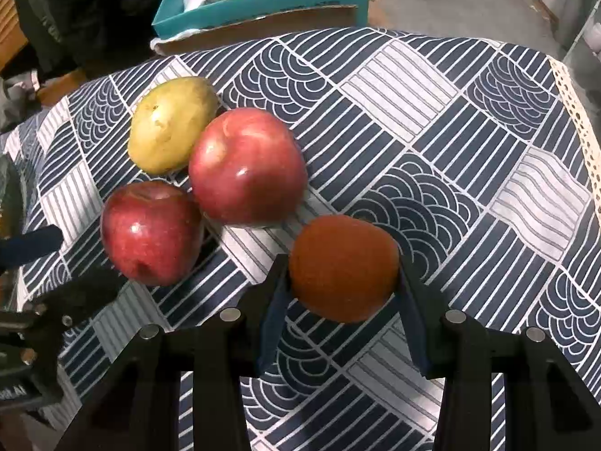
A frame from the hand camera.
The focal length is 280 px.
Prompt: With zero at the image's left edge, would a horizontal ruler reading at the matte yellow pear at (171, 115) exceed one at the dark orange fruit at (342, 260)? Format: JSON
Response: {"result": "no"}

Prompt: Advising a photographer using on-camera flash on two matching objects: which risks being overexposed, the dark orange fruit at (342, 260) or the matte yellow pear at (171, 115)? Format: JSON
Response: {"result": "the dark orange fruit"}

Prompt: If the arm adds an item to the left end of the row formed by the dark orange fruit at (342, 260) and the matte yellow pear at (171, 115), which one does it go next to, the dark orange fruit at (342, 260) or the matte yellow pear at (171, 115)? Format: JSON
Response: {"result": "the matte yellow pear"}

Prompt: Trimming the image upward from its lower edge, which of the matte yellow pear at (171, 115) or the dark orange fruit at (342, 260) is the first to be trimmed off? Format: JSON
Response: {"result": "the dark orange fruit"}

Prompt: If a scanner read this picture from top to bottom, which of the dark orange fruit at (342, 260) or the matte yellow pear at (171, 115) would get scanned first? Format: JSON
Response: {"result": "the matte yellow pear"}

